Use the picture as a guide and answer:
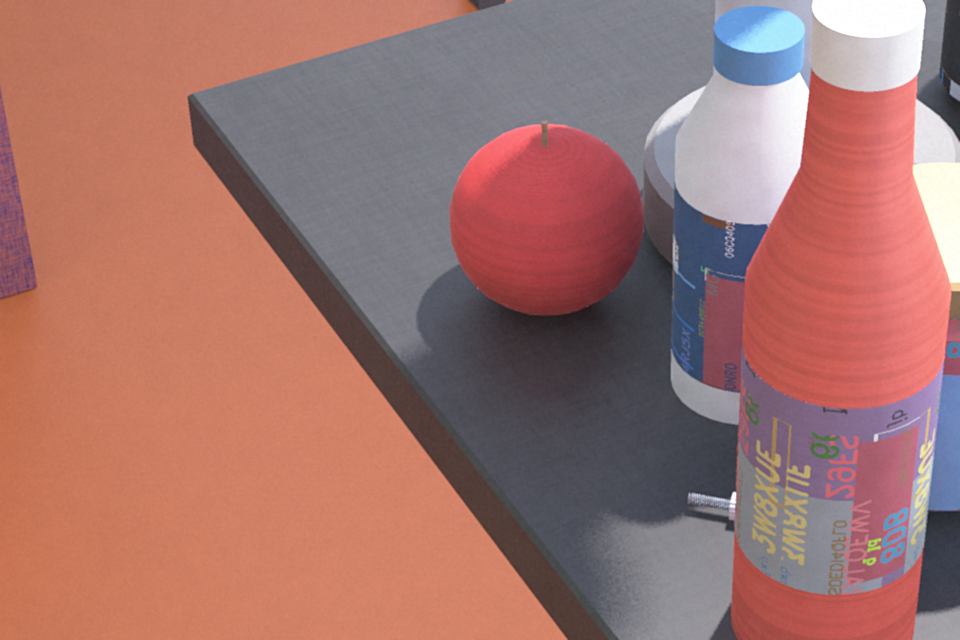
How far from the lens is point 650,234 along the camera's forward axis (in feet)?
3.101

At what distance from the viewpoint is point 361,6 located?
269.6cm

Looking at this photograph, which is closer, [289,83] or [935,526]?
[935,526]

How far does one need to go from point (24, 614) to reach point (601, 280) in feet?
3.821

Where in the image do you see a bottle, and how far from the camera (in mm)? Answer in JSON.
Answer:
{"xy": [731, 195], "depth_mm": 801}

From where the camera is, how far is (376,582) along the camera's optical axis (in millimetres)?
1959

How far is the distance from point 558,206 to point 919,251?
0.220 m

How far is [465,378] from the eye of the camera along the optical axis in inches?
34.95

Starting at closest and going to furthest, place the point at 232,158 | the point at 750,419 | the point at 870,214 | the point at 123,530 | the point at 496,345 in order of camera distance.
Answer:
1. the point at 870,214
2. the point at 750,419
3. the point at 496,345
4. the point at 232,158
5. the point at 123,530

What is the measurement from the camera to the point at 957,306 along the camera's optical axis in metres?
0.763

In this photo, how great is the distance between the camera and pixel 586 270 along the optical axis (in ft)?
2.886

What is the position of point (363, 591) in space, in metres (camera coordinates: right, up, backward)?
(-0.096, -0.223, -1.951)

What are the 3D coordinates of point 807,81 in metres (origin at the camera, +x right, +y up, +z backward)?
(0.121, 0.088, -0.877)

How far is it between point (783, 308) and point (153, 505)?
1.420 meters

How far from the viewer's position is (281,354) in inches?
86.66

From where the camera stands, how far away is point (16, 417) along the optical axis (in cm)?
214.2

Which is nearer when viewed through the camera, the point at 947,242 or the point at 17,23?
the point at 947,242

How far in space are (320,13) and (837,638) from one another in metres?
2.012
